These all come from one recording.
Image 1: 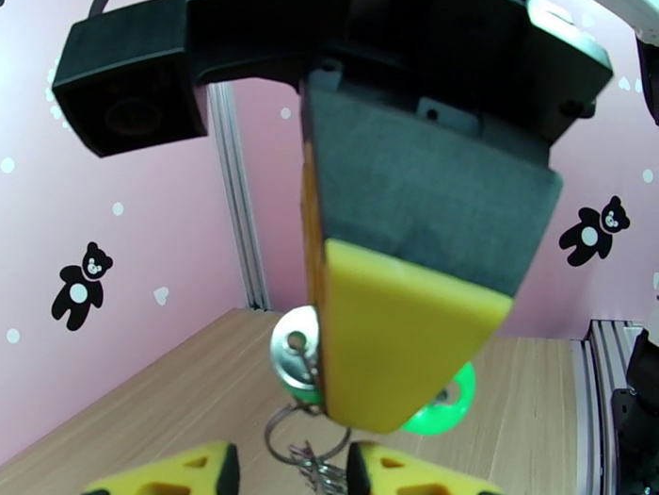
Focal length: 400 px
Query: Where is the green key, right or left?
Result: Right
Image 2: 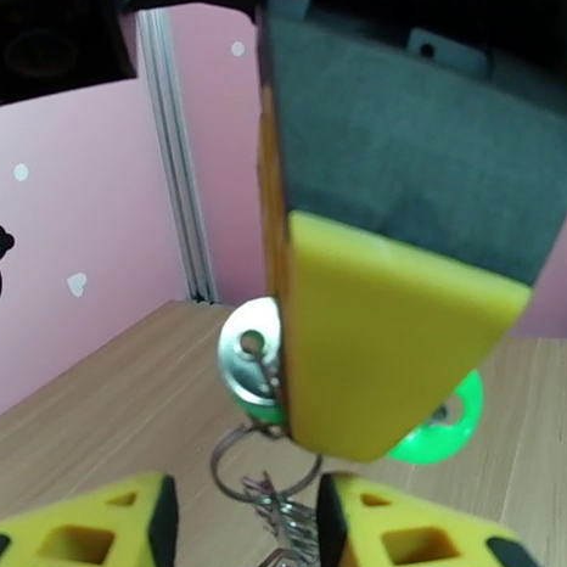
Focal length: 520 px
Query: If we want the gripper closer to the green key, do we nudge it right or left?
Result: Right
